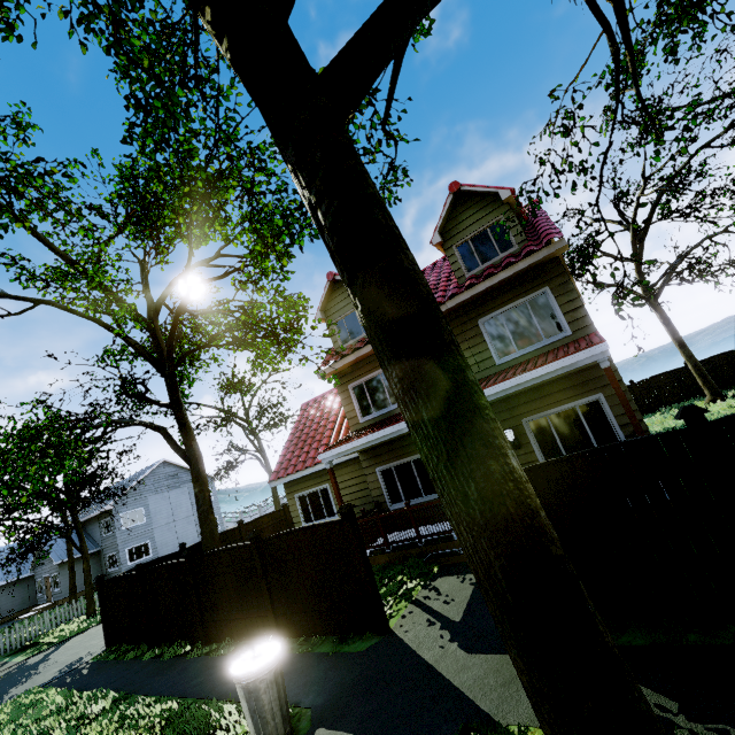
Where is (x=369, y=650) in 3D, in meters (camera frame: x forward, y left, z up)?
(6.12, -0.03, -4.72)

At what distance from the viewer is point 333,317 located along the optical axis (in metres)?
13.5

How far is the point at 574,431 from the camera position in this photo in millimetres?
9281

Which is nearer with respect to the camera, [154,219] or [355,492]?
[355,492]

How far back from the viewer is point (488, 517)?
6.65ft

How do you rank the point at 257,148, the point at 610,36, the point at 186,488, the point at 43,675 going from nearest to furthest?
1. the point at 610,36
2. the point at 257,148
3. the point at 43,675
4. the point at 186,488

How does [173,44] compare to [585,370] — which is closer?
[585,370]

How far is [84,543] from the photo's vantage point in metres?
20.2

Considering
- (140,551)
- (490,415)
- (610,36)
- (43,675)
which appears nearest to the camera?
(490,415)

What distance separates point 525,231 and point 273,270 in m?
7.39

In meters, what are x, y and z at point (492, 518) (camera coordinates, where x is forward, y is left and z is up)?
(2.02, -0.69, -0.83)

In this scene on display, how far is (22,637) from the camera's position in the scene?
1848cm

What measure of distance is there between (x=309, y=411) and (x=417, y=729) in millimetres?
14637

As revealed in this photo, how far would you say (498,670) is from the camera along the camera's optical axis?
456 cm

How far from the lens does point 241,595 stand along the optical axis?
857 centimetres

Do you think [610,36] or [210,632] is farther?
[210,632]

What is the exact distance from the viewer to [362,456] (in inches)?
500

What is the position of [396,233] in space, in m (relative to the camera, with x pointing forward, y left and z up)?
(2.54, -0.20, 0.93)

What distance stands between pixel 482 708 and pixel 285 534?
4.86 metres

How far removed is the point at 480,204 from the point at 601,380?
19.1ft

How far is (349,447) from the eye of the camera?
10508mm

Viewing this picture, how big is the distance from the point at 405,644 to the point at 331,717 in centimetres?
155

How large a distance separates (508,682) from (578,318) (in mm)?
7880
